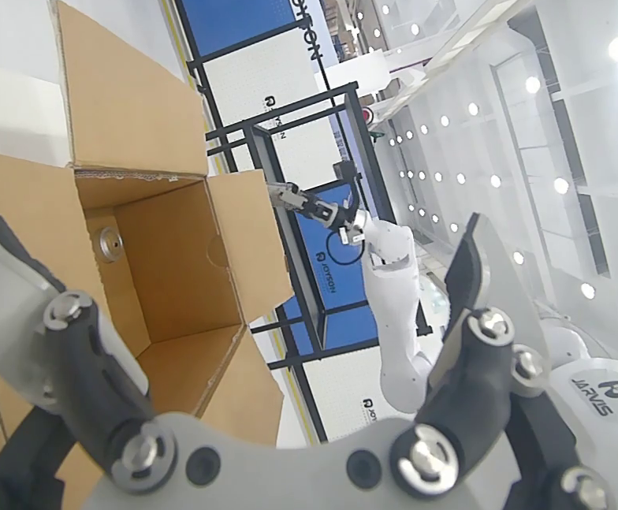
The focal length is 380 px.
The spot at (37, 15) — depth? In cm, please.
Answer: 137.4 centimetres
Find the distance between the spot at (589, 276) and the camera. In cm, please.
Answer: 509.7 centimetres
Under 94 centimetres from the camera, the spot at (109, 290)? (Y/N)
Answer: Y
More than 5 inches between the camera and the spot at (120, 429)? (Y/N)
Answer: N
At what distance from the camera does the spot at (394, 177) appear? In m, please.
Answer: 6.719 metres
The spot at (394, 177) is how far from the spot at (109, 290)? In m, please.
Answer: 6.624 metres
